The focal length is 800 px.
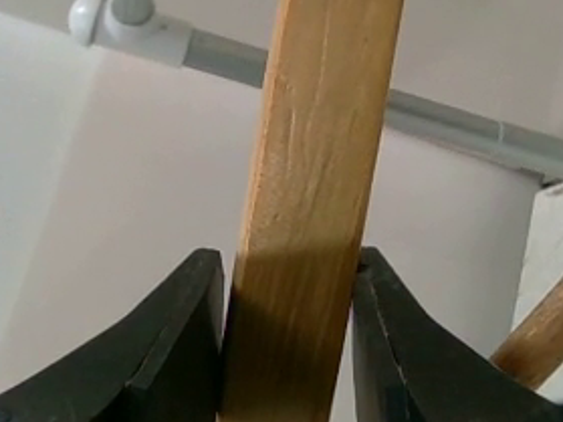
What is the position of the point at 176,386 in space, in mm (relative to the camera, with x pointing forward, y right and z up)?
(96, -12, -21)

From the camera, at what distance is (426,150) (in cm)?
100.7

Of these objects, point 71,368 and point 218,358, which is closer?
point 71,368

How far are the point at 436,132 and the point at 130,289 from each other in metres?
0.536

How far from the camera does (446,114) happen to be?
1.489 feet

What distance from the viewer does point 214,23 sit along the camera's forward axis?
32.52 inches

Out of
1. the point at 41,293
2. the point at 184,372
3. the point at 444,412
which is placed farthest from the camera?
the point at 41,293

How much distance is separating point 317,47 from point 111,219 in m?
0.823

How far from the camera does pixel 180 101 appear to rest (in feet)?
3.114

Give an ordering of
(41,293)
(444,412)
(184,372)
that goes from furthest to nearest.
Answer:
(41,293) → (184,372) → (444,412)

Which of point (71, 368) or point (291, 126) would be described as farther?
point (291, 126)

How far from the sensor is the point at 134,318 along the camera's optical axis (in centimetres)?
10.8

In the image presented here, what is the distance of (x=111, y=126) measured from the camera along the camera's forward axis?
0.933 meters

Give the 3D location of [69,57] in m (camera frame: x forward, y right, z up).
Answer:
(0.960, -0.254, 0.185)

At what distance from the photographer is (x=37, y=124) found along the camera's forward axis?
93.5cm

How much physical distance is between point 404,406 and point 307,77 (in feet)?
0.187

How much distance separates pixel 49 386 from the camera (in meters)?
0.086

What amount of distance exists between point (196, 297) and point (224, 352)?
0.59 inches

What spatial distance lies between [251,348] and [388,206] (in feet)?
2.862

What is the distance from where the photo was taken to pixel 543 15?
63.6 cm

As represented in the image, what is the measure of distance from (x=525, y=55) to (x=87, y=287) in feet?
1.724

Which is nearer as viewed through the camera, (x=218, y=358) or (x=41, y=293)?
(x=218, y=358)

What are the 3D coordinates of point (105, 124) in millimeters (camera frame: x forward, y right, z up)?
(933, -204, 102)
